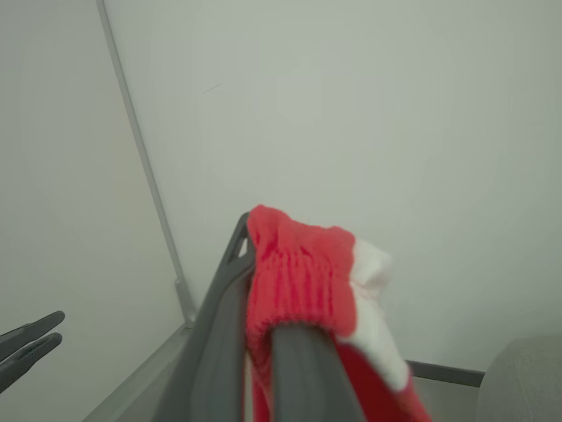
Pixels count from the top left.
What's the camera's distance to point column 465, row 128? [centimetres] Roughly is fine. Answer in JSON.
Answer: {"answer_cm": 58}
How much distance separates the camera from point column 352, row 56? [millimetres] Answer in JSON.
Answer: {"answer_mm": 613}
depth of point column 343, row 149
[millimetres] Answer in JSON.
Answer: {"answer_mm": 679}
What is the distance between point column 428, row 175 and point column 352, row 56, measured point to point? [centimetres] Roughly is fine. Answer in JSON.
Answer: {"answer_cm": 29}
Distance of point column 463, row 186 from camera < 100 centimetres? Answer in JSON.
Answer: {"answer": true}
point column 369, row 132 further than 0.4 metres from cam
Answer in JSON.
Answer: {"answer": true}
